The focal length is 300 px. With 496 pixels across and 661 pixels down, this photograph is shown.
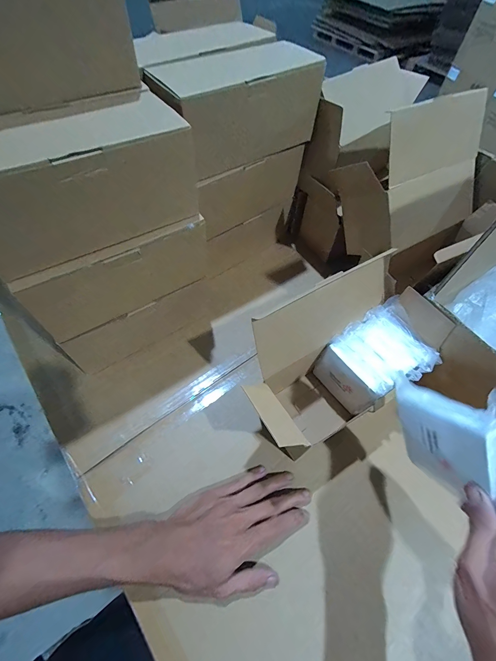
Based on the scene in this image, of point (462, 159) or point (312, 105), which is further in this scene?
point (462, 159)

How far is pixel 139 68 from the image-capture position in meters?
0.334

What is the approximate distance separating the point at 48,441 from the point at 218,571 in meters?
1.025

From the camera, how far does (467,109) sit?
0.431m

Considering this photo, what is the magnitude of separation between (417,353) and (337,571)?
275 millimetres

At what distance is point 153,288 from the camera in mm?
381

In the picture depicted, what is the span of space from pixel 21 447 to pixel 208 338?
991 millimetres

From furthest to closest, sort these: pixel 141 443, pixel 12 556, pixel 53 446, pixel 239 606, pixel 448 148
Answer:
1. pixel 53 446
2. pixel 448 148
3. pixel 141 443
4. pixel 239 606
5. pixel 12 556

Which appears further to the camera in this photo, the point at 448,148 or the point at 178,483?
the point at 448,148

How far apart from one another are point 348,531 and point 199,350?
314mm

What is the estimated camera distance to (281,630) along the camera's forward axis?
1.007 ft

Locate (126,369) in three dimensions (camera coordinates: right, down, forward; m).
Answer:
(-0.182, 0.059, 0.445)

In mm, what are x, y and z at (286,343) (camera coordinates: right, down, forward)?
(45, 16, 346)

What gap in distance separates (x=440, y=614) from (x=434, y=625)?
0.012 m

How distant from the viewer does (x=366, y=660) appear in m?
0.296

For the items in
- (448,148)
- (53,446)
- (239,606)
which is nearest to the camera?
(239,606)

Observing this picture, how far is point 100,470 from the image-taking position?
374 millimetres

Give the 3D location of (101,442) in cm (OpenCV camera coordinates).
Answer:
(-19.3, 14.8, 39.1)

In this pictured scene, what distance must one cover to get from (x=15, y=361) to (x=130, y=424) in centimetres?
111.4

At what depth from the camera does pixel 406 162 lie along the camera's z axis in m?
0.409

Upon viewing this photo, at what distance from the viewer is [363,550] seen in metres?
0.349

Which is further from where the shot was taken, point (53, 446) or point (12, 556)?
point (53, 446)

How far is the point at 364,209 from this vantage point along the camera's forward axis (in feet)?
1.465
